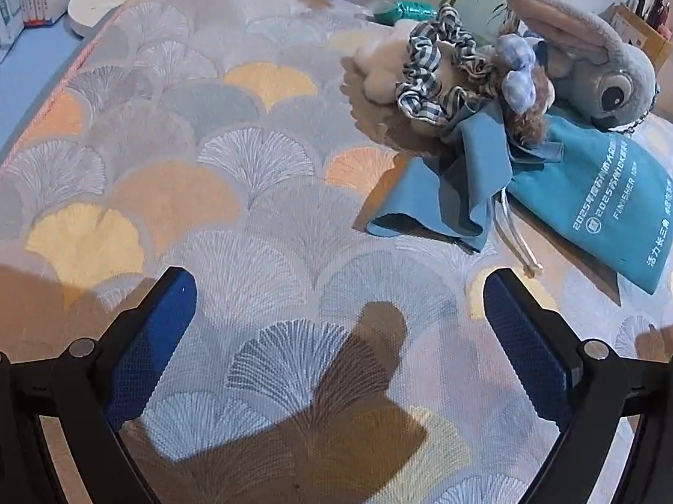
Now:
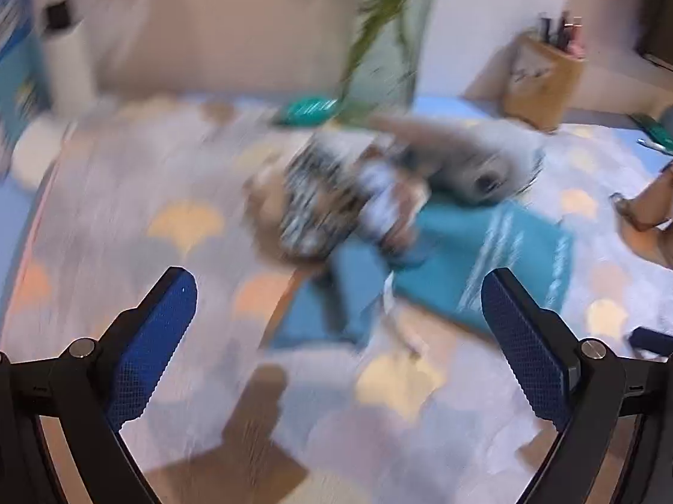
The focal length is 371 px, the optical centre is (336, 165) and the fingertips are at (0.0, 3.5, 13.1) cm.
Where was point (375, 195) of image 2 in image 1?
[521, 67]
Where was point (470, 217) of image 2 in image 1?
[591, 133]
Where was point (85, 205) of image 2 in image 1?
[151, 43]
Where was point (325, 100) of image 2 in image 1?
[430, 7]
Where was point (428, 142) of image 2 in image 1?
[570, 33]
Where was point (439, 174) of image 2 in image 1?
[566, 79]
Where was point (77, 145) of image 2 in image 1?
out of view
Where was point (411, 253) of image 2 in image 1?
[539, 149]
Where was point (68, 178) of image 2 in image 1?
[134, 18]
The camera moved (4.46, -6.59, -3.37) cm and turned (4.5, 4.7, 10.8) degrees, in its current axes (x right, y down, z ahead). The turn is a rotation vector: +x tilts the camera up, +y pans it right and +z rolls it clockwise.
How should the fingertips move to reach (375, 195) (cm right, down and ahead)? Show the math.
Match in image 1: (521, 67)
Lens distortion: too large to triangulate
Depth by eye ≈ 20.1 cm
Right of the camera = (x - centre x) * depth / focal length = (375 - 336) * 20.1 / 371 = 2.1 cm
Down from the camera = (y - centre y) * depth / focal length = (195 - 165) * 20.1 / 371 = 1.6 cm
From the fingertips = (right, down, depth) - fingertips = (2.1, 1.6, 20.1) - (0.0, 3.5, 13.1) = (2.1, -1.9, 7.0) cm
Would closing now pinch that exact spot? no
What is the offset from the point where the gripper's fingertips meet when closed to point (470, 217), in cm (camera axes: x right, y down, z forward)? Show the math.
Match in image 1: (591, 133)
Lens distortion: too large to triangulate
Depth by eye ≈ 23.1 cm
Right of the camera ≈ 8.8 cm
Down from the camera ≈ 3.4 cm
From the fingertips = (right, down, depth) - fingertips = (8.8, 3.4, 23.1) - (0.0, 3.5, 13.1) = (8.8, -0.1, 10.0) cm
Would closing now pinch that exact spot? no
